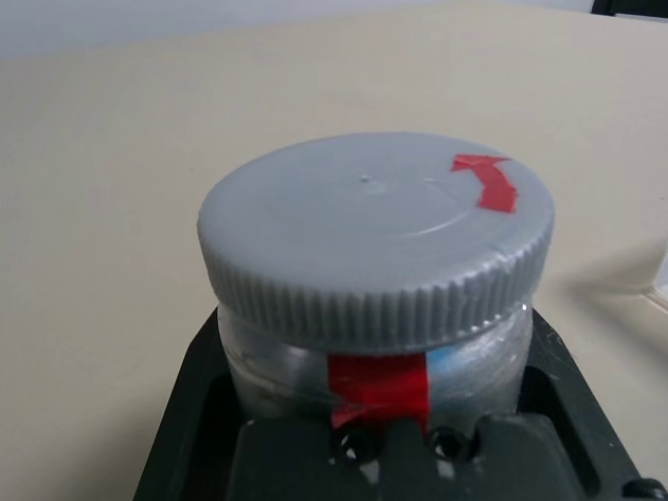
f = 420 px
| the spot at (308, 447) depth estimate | 2.4 in. |
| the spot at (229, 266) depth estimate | 2.6 in. |
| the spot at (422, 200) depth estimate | 2.9 in. |
